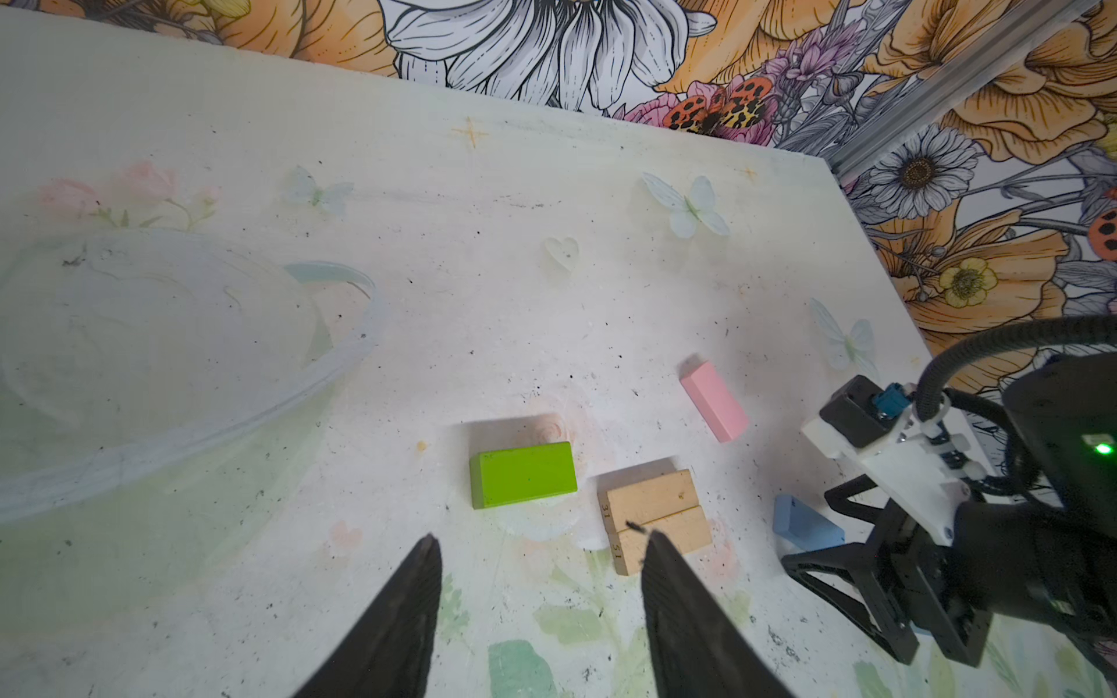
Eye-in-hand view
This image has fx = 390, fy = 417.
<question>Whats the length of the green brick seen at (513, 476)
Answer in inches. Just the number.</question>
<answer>2.5</answer>
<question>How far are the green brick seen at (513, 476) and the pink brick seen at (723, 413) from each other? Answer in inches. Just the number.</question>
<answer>7.7</answer>
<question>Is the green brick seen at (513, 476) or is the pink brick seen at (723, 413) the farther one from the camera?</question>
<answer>pink brick</answer>
